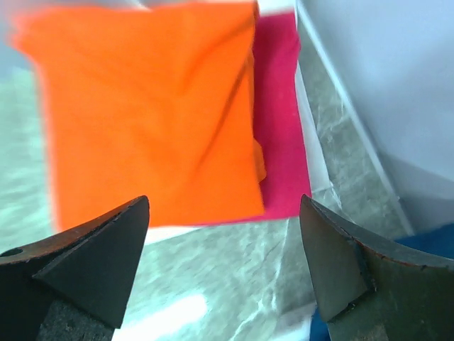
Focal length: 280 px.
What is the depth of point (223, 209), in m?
0.26
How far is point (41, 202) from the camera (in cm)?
32.8
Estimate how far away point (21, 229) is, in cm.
32.7
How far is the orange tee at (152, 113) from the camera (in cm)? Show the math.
Real size ≈ 19.1 cm
Edges: (45, 119), (252, 109)
Size in the image = √((252 − 45)² + (119 − 109)²) = 207 px
Distance from the camera = focal length × real size / size in the image = 280 × 19.1 / 207 = 25.8 cm
